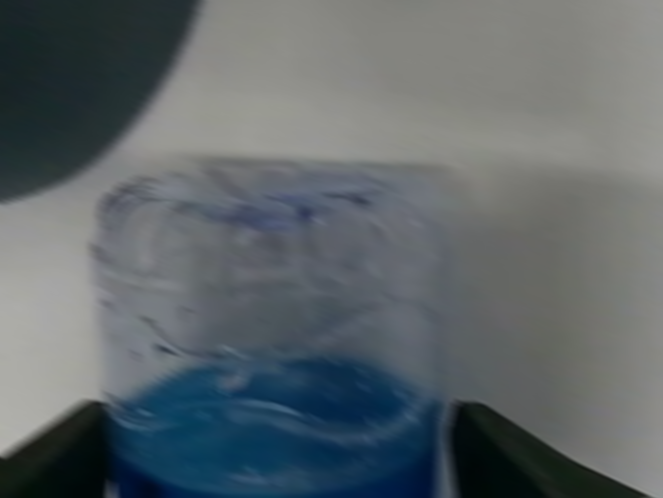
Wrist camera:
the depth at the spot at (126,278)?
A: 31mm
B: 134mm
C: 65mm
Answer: B
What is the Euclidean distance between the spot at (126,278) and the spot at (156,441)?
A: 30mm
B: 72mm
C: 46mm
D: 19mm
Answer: A
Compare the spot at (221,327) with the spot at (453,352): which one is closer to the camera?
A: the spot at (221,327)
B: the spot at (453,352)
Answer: A
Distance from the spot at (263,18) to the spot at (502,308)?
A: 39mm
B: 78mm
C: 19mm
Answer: B
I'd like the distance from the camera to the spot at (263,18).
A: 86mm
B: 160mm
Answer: B
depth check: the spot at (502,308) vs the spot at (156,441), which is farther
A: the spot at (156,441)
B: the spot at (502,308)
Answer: B
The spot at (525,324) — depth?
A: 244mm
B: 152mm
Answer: B
